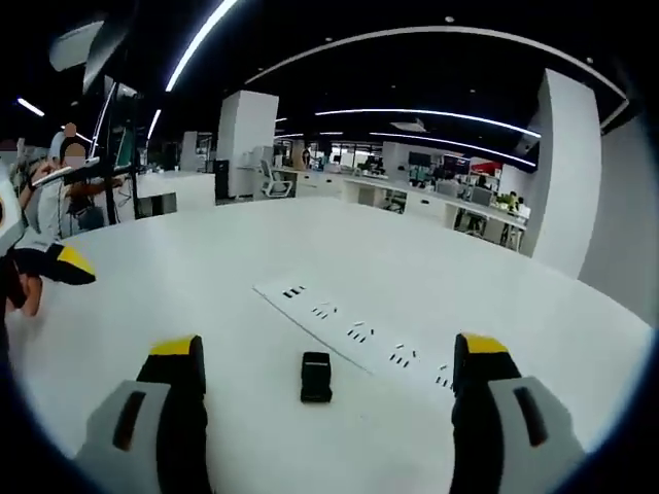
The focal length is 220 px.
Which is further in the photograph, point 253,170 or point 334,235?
point 253,170

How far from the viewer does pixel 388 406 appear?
0.355ft

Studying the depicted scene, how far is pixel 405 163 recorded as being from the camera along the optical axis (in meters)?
4.500

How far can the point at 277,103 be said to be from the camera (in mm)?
4240

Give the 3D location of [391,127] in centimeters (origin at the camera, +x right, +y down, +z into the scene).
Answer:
(152.6, -286.0, 452.8)

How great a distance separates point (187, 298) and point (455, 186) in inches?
144.04

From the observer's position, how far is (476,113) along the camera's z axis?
2857 mm

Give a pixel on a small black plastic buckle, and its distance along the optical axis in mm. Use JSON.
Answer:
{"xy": [316, 377], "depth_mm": 125}

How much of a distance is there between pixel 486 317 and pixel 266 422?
0.248 metres

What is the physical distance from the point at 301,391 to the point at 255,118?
16.904ft

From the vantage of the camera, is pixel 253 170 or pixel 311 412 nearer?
pixel 311 412

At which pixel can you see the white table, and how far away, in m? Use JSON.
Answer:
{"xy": [206, 298], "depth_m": 0.190}

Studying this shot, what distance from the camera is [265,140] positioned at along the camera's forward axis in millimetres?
4378

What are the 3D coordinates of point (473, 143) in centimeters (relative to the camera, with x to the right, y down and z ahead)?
(354.8, -250.2, 402.0)

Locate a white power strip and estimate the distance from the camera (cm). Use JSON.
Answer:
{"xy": [350, 329], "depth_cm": 17.9}

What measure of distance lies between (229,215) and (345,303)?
0.399m

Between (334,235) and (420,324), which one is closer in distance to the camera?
(420,324)

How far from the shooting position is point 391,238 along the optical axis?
0.439m

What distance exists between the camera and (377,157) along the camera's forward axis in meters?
4.776

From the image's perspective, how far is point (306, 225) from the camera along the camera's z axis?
46.1 cm
